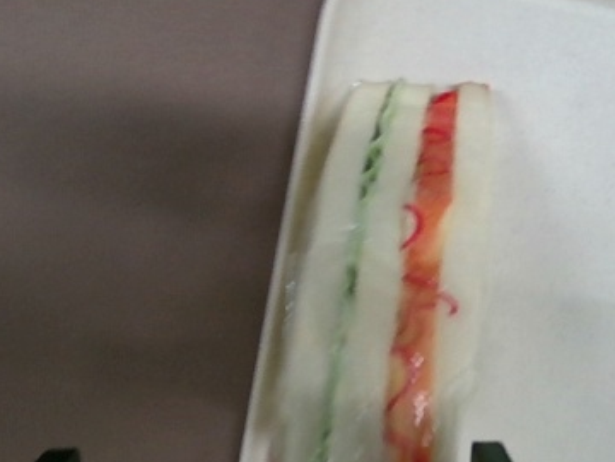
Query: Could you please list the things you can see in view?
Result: There is a sandwich with green and red fillings, a white tray, a brownish-grey surface, and two dark gripper tips at the bottom edge.
Query: From this vantage point, how far off is the spot at (497, 136) (centimetres)?
Result: 23.6 cm
Query: For this image, determine the depth of the spot at (484, 447). (Unit: centimetres)
Result: 14.1 cm
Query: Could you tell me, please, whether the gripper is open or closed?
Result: The gripper appears to be open, as its two dark tips are well apart.
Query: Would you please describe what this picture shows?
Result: The picture shows a slightly blurry view of a white-bread sandwich with green and red fillings lying on a white tray, beside a plain brownish-grey surface.
Query: What's the depth of the wrapped triangular white-bread sandwich at pixel (380, 329) in this frame (centimetres)?
Result: 17.2 cm
Query: Check: the spot at (395, 414) nearer than 36 cm to camera? Return a boolean.
Result: True
